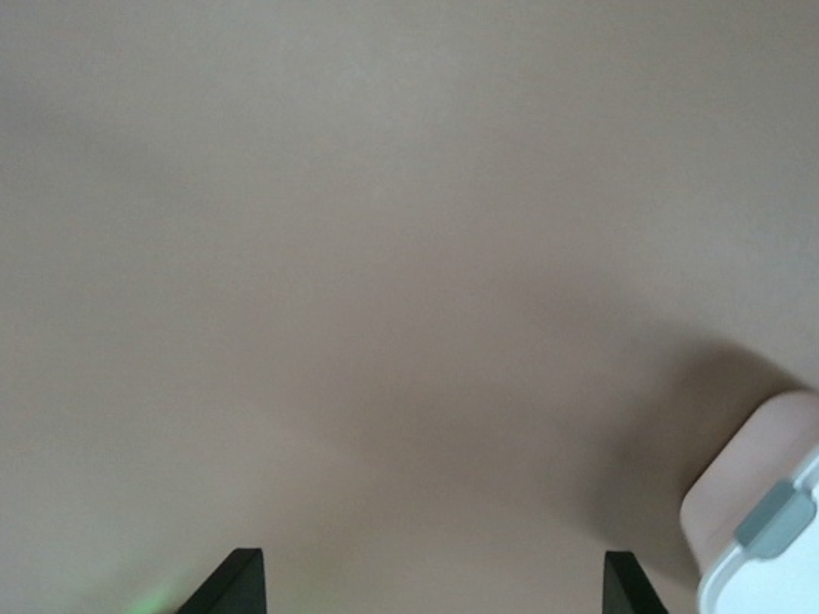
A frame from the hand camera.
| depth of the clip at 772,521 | 44.4 cm |
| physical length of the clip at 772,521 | 6.8 cm |
